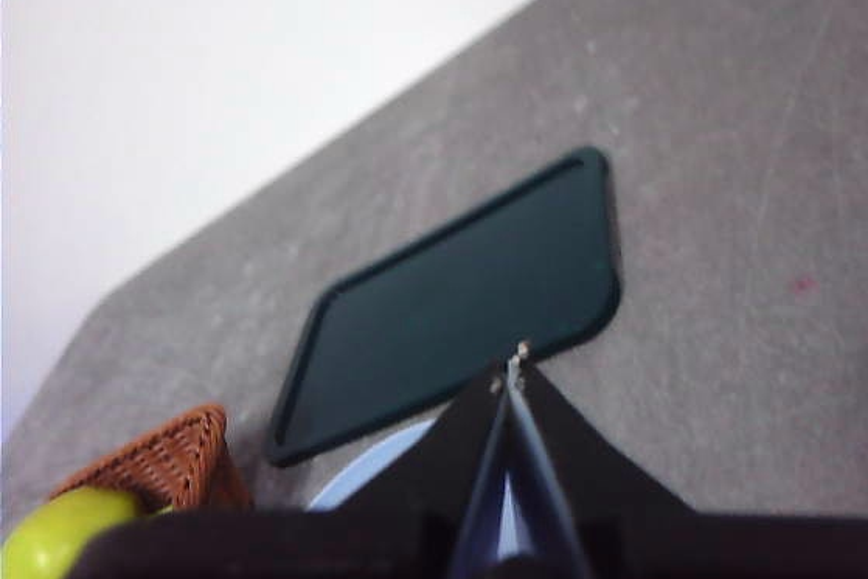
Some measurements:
the green apple forward distance from tips along the gripper's pointing direction	8 inches.
Wrist-cam up/down from the tool axis toward the green apple	Down.
the green apple lateral offset from jaws	Left: 11 inches.
